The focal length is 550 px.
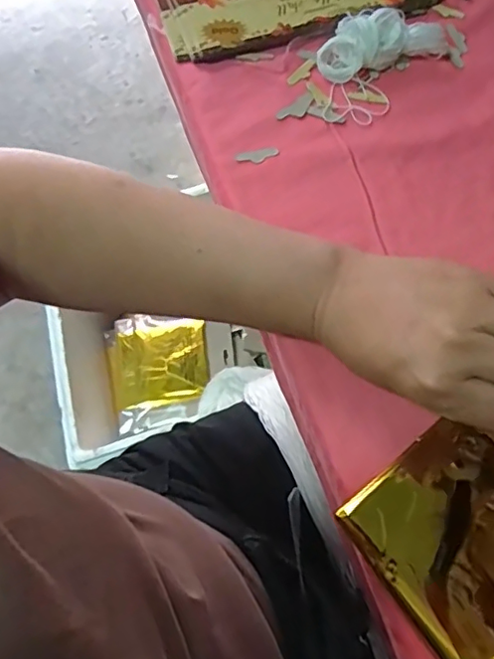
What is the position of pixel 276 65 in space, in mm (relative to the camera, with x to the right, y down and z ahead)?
(21, -187, 377)

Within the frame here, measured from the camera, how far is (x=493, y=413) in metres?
0.230

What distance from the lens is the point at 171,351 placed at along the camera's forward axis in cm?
95.3

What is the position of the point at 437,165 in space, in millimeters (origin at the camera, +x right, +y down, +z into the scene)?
(125, -108, 345)

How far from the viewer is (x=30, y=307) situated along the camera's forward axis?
1212mm

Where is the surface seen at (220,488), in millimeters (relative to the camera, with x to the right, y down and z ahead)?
(-18, 118, 433)

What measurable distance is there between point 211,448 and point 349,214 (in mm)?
234

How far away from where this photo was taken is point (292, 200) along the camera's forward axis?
33.8cm

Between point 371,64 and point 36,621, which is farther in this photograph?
point 371,64

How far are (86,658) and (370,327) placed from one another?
161 mm

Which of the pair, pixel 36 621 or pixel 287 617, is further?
pixel 287 617

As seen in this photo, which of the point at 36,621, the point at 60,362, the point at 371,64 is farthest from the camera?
the point at 60,362

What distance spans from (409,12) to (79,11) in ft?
4.434

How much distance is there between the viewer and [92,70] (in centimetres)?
141.3

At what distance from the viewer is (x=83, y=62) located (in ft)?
4.691

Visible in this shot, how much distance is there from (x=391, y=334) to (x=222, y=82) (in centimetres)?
23.0

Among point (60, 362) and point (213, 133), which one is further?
point (60, 362)

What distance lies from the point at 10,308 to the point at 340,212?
1.015m

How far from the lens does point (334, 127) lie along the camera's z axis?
359 mm

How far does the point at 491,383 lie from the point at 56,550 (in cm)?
18.2

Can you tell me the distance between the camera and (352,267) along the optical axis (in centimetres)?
27.1

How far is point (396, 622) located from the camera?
0.263 m

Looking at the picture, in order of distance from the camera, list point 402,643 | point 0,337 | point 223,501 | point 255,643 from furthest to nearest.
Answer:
point 0,337, point 223,501, point 255,643, point 402,643
